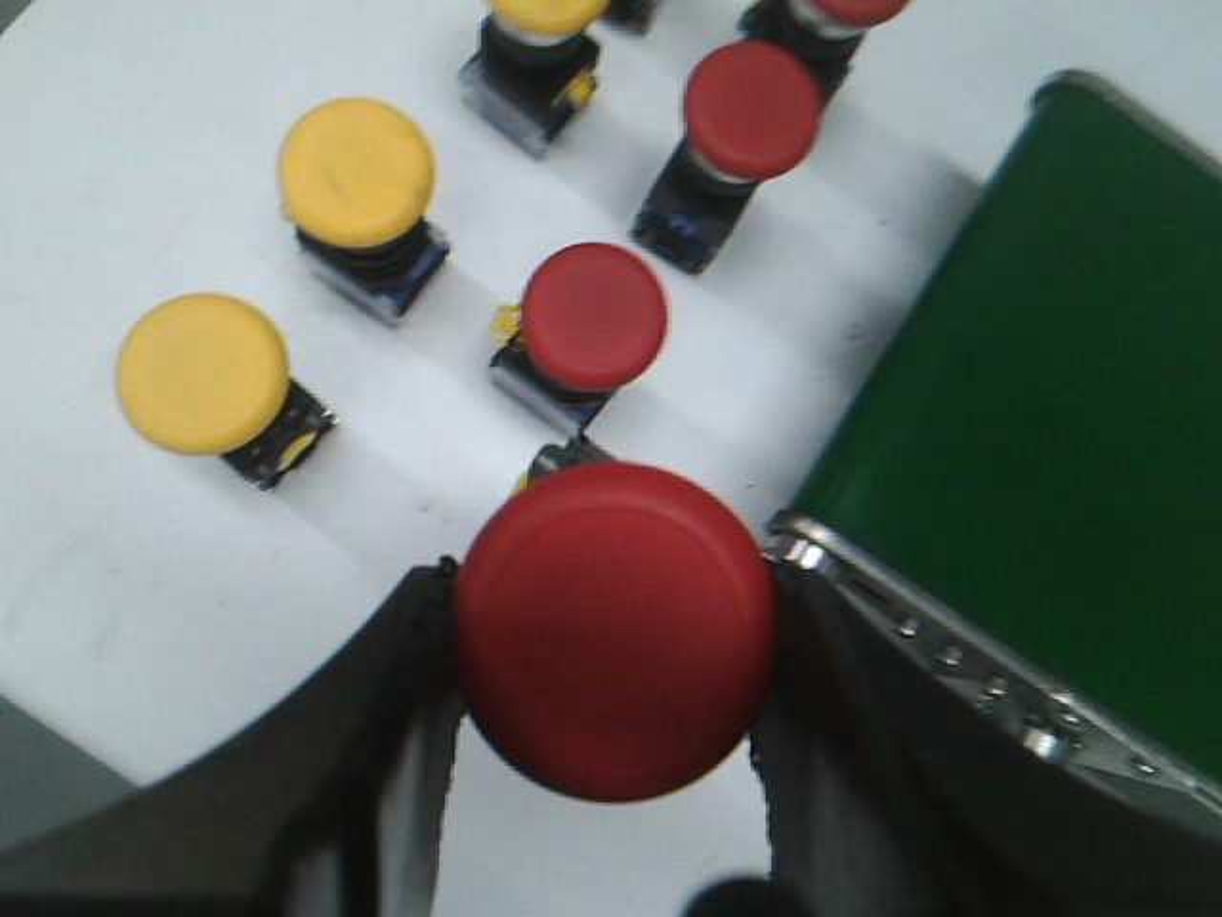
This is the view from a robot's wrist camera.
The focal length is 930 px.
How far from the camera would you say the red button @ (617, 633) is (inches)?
4.4 inches
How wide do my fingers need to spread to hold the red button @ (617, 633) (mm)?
38 millimeters
